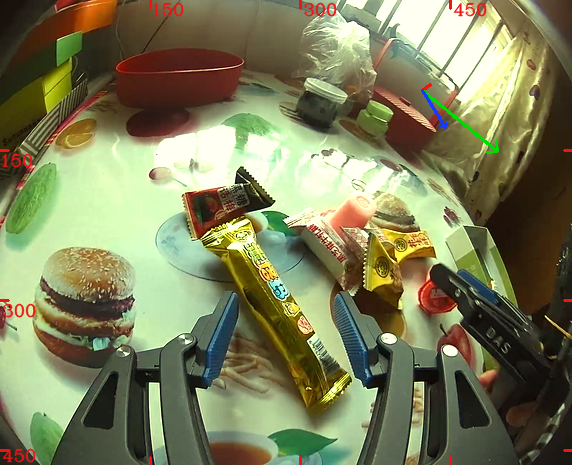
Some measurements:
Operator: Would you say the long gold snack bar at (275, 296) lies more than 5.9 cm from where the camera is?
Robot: yep
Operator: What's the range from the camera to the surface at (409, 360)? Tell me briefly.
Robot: 6.1 cm, roughly.
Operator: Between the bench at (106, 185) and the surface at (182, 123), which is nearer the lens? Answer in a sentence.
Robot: The bench at (106, 185) is closer to the camera.
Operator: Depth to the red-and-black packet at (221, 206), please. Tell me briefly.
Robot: Depth: 14.9 cm.
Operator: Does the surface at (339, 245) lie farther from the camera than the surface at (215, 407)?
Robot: yep
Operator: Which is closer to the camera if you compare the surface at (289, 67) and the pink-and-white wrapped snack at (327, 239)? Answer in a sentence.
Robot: It looks like the pink-and-white wrapped snack at (327, 239) is nearer.
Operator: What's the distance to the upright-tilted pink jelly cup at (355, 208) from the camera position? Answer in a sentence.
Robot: Its depth is about 15.9 cm.
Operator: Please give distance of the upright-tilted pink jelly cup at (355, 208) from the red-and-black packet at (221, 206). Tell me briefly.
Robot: Best guess: 9.8 cm.
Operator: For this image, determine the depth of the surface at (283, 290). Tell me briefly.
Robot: Around 12.5 cm.
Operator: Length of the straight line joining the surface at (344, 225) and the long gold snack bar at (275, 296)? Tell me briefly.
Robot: Roughly 8.4 cm.
